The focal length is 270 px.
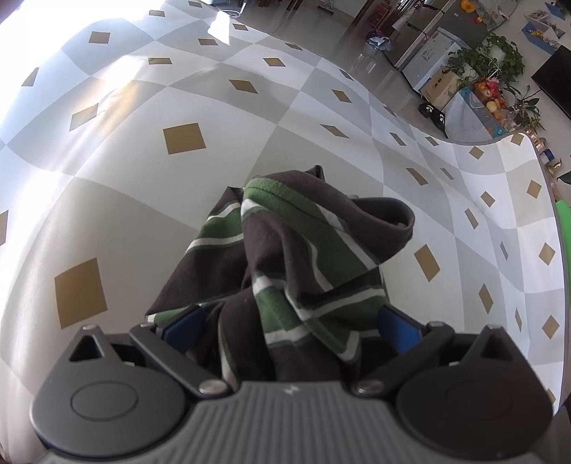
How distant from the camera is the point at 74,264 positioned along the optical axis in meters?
0.156

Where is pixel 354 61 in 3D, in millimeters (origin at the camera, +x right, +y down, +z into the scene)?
(558, -1627, 1883)

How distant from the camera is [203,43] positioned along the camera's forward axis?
444mm

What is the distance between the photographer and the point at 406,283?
0.967 feet

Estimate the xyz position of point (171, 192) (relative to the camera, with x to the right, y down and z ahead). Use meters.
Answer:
(-0.109, -0.049, 0.220)

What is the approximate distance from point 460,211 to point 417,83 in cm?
219.5

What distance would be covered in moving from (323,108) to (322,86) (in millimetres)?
103

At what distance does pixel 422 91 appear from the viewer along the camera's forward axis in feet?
6.126

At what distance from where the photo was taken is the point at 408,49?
201.6 cm

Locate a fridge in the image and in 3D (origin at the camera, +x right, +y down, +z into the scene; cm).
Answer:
(432, 46), at (133.8, -189.5, 172.1)

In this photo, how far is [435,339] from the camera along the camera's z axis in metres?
0.080

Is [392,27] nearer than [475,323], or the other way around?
[475,323]

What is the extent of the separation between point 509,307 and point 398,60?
2.847 m

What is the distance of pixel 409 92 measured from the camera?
195.0 cm

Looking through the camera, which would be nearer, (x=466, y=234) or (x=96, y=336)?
(x=96, y=336)

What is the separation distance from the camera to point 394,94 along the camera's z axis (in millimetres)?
1849

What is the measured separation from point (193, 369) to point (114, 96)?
1.245ft

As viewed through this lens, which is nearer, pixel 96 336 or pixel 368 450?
pixel 368 450
